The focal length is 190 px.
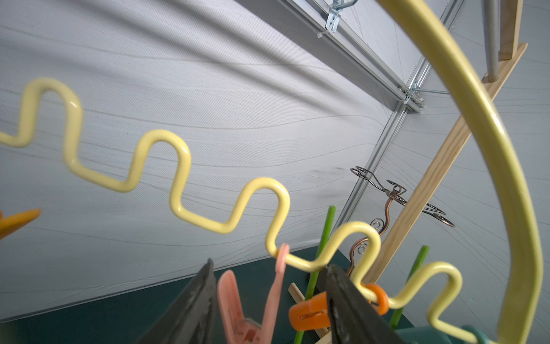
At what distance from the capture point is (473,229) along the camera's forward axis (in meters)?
0.521

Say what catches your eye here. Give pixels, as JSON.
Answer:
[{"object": "pink clothespin", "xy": [238, 301]}, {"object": "orange clothespin", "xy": [309, 310]}]

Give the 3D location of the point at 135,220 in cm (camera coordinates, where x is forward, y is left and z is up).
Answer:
(35.1, 24.9, -9.2)

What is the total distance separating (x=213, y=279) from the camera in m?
0.077

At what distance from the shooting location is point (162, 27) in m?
0.256

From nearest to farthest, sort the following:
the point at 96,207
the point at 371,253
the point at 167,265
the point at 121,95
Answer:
the point at 371,253, the point at 121,95, the point at 96,207, the point at 167,265

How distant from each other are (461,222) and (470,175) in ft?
0.417

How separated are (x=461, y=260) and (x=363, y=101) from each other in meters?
0.496

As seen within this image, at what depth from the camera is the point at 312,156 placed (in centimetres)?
54.0

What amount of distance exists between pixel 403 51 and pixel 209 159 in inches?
23.82

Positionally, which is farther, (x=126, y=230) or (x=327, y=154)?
(x=327, y=154)

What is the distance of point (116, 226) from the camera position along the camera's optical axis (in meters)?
0.336

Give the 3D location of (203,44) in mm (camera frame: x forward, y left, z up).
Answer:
(289, 103, 172)

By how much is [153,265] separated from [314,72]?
0.516 metres

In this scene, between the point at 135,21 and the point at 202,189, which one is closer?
the point at 135,21

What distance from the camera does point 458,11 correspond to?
574 mm

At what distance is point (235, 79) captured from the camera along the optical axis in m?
0.338

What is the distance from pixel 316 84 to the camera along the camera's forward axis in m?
0.436
